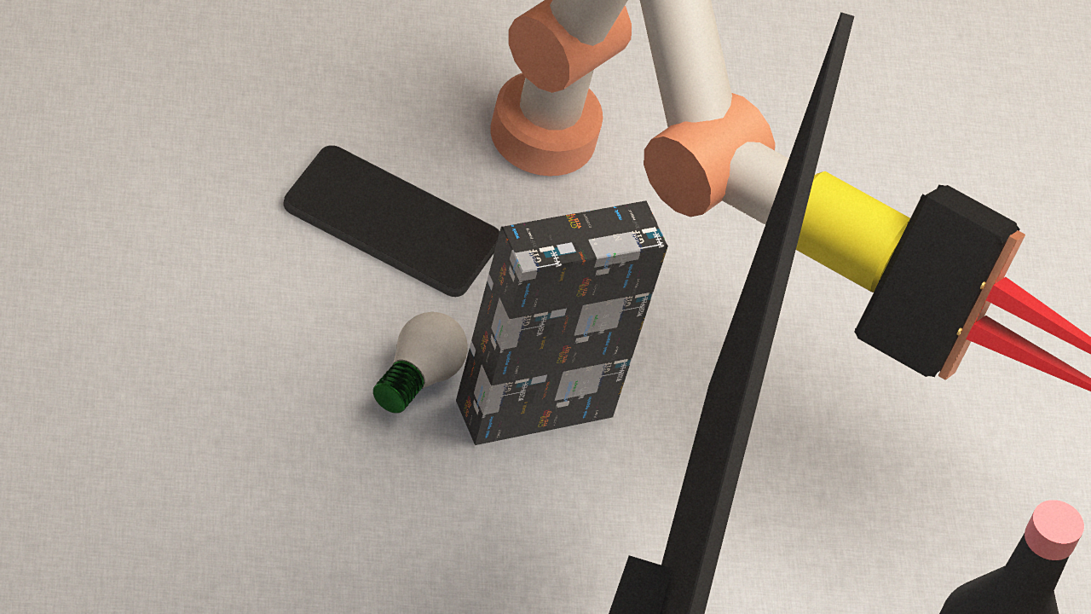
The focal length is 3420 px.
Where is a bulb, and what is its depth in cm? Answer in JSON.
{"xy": [421, 359], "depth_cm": 226.8}
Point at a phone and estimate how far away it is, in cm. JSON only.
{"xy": [392, 220], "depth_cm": 237.7}
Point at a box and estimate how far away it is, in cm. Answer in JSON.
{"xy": [559, 321], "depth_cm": 219.6}
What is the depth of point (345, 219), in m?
2.370
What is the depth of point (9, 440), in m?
2.216
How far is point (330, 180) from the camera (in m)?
2.390
